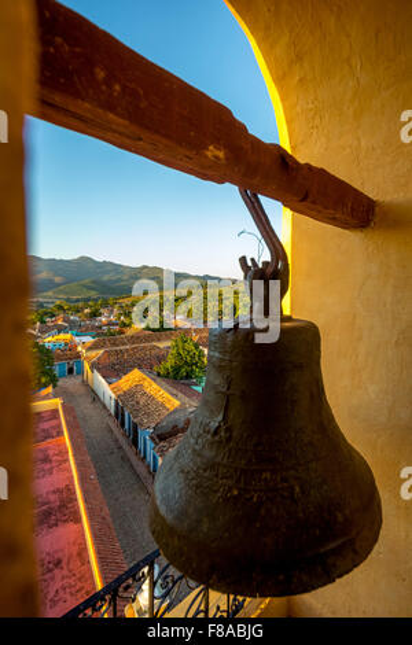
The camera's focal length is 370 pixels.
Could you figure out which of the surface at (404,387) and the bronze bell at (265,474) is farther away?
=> surface at (404,387)
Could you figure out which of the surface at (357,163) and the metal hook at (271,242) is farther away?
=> surface at (357,163)
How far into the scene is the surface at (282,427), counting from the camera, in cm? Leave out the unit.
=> 98.1
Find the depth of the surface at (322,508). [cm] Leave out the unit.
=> 90.0
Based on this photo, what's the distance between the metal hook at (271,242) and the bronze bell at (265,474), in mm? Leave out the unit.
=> 609
